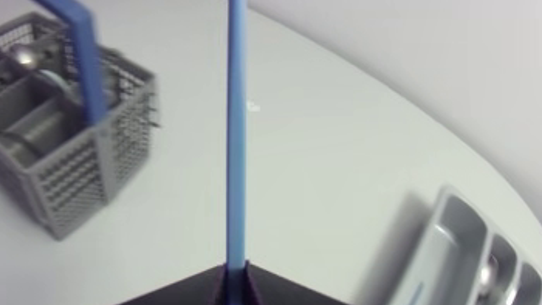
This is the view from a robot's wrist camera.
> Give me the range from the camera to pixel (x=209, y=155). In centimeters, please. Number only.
41.0
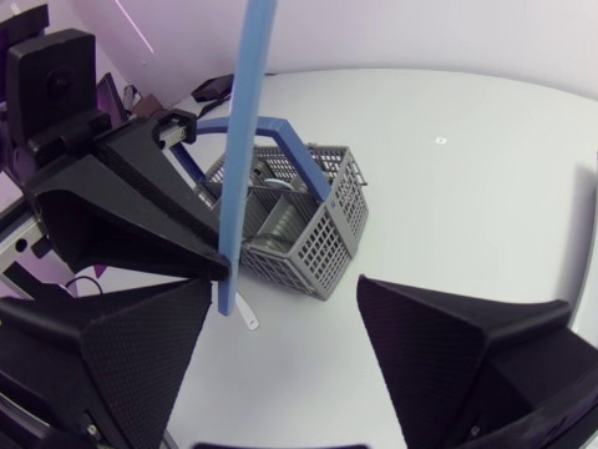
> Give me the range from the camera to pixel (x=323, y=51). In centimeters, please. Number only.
73.3
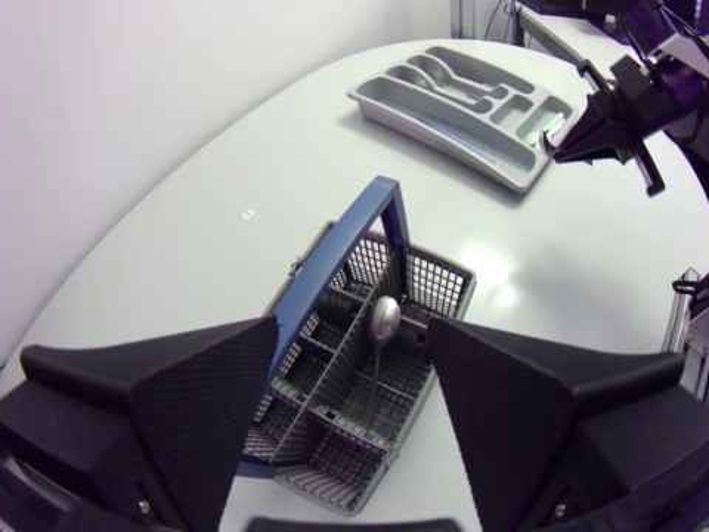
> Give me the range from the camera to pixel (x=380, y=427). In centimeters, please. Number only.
31.8
